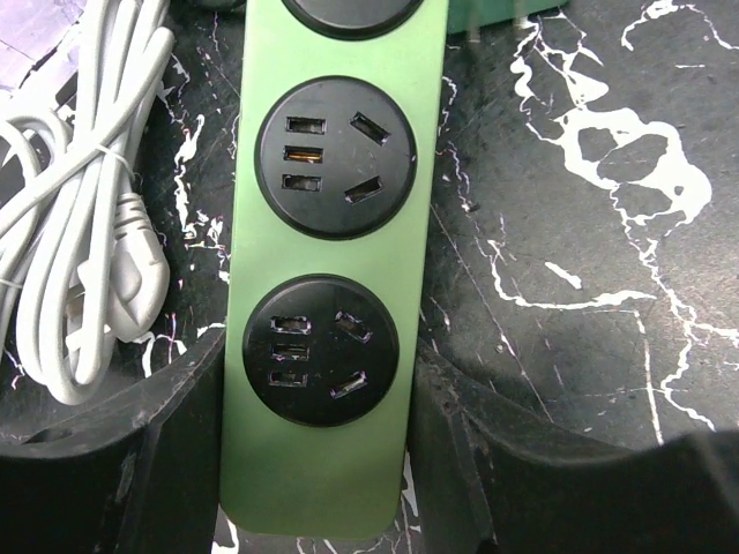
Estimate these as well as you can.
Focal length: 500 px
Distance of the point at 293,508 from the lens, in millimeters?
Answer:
119 mm.
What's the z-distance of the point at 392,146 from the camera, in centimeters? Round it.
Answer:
11 cm.
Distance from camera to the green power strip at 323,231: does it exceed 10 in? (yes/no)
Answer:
No.
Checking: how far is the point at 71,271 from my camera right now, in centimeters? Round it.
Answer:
17 cm.
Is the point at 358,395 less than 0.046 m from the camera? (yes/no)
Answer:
No.
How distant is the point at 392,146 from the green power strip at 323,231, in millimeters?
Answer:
24 mm.
